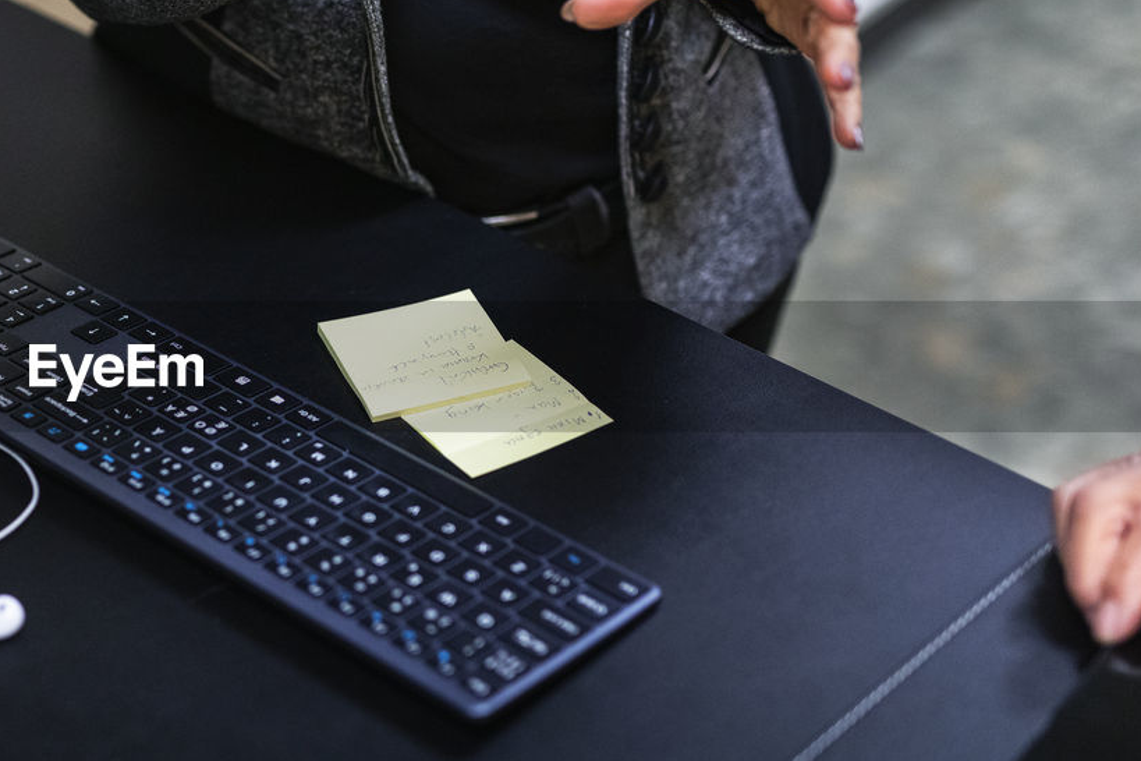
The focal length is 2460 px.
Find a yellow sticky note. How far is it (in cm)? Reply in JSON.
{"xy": [509, 421], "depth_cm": 108.7}
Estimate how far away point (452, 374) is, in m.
1.114
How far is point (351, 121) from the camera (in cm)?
133.2
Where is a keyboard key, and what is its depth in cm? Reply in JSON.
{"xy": [407, 470], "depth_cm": 104.6}
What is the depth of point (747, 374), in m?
1.104
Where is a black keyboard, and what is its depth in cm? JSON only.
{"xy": [248, 481], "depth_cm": 104.3}
